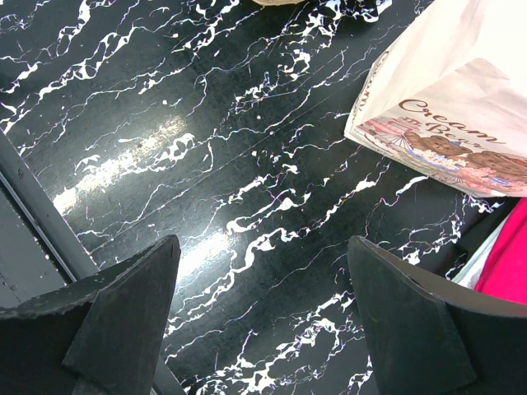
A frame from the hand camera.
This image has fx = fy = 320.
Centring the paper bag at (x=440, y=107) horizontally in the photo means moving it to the left.
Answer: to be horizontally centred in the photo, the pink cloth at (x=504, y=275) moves left.
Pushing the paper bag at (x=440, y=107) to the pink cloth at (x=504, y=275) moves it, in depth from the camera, farther
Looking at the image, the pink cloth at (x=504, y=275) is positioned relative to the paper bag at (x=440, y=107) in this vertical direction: down.
